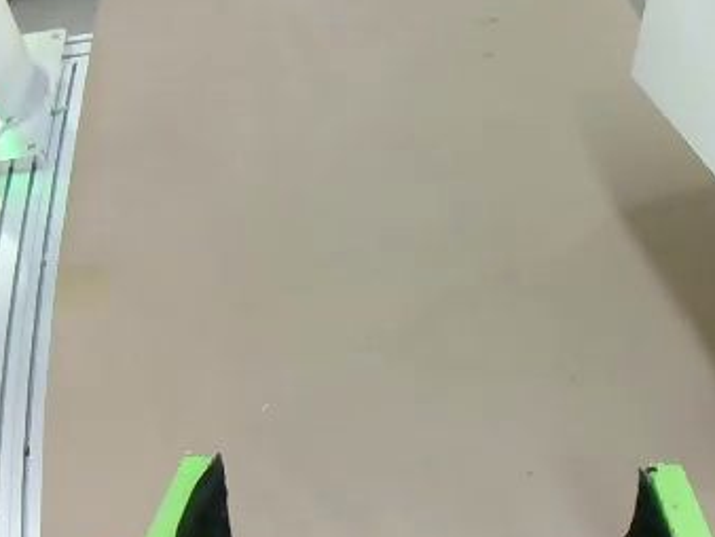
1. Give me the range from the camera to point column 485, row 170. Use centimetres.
66.0 centimetres
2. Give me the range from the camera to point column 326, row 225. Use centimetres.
63.0 centimetres
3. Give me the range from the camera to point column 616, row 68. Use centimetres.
73.6 centimetres
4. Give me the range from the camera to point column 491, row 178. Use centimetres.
65.4 centimetres
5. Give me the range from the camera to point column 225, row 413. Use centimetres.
53.9 centimetres
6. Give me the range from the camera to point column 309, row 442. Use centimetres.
52.6 centimetres
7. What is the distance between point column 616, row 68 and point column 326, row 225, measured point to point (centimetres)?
35.5 centimetres
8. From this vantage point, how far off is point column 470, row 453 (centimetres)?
51.9 centimetres
